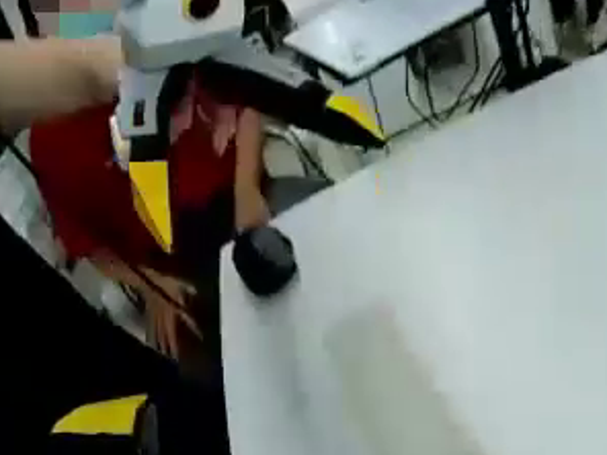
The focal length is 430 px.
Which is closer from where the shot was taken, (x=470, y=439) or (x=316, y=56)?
(x=470, y=439)

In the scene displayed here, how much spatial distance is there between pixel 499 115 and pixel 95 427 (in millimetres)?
490

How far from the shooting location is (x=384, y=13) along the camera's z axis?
56.7cm

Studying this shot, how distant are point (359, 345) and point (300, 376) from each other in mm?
54

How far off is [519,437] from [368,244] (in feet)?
0.765

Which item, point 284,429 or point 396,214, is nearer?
point 284,429

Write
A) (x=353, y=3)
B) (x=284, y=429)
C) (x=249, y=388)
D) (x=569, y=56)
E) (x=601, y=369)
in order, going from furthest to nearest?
(x=569, y=56)
(x=353, y=3)
(x=249, y=388)
(x=284, y=429)
(x=601, y=369)

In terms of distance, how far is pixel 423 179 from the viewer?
1.431 feet

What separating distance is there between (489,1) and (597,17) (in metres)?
2.015

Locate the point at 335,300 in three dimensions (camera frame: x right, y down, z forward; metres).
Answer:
(0.027, 0.063, 0.374)

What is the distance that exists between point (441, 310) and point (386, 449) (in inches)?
4.47

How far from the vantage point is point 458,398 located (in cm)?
25.0

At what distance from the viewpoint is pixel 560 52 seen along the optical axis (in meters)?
1.835

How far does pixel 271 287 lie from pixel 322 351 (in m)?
0.100

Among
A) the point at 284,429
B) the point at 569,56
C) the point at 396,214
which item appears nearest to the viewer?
the point at 284,429

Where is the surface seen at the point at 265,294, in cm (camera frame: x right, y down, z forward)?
(-3.8, 6.5, 42.3)

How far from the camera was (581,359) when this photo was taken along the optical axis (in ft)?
0.721

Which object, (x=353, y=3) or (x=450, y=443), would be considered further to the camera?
(x=353, y=3)

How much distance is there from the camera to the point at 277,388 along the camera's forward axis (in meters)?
0.333

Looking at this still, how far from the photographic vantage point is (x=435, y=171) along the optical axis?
43.7 cm

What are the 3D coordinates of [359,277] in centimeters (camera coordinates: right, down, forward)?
(4.9, 4.4, 38.0)

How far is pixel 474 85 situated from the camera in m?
1.978

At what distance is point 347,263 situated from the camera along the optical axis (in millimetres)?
400
